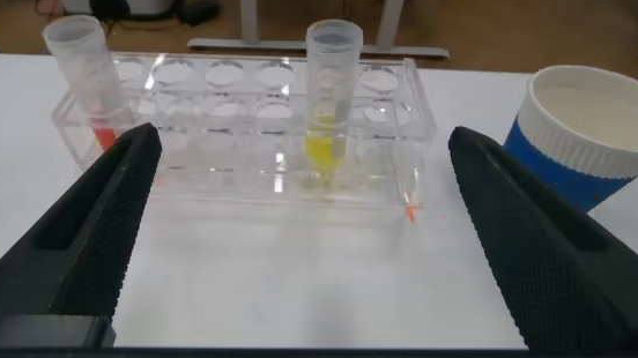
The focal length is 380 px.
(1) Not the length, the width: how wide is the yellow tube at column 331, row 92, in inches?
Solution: 1.0 in.
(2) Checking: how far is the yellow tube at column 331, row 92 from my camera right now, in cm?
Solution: 21.3 cm.
